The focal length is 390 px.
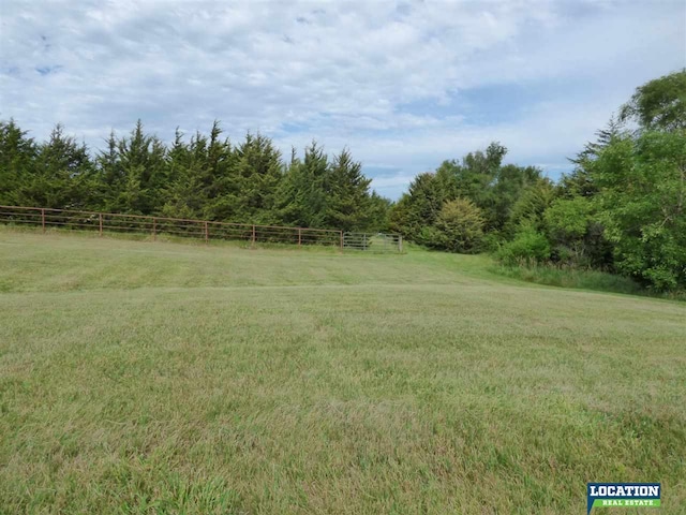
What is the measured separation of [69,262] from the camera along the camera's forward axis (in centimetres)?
1091

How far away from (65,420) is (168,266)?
1076 cm

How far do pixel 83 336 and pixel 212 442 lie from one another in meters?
2.61

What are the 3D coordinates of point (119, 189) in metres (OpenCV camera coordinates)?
(-12.91, -3.93, 22.53)

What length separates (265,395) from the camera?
242cm

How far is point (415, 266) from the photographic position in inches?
725

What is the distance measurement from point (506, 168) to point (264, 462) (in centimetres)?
4392

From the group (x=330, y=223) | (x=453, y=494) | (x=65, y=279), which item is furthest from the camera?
(x=330, y=223)

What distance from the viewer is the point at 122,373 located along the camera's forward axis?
273 cm

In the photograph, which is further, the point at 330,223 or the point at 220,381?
the point at 330,223

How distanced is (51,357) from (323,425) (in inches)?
92.1

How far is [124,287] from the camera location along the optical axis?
30.3ft

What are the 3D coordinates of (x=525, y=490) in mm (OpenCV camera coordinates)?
(746, 952, 1593)

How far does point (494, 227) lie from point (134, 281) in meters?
31.9

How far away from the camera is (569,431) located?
81.4 inches

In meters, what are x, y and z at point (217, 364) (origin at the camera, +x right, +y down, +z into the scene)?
(-0.98, 0.83, 3.03)

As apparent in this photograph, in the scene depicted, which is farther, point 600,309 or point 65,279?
point 65,279

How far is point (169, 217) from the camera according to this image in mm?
22094

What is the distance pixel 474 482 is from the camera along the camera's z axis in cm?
164

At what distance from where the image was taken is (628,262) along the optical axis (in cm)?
1542

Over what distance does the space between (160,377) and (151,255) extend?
12.1 m

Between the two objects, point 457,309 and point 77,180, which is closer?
point 457,309

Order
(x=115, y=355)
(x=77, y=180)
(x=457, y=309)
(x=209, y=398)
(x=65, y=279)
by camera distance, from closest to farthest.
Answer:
1. (x=209, y=398)
2. (x=115, y=355)
3. (x=457, y=309)
4. (x=65, y=279)
5. (x=77, y=180)
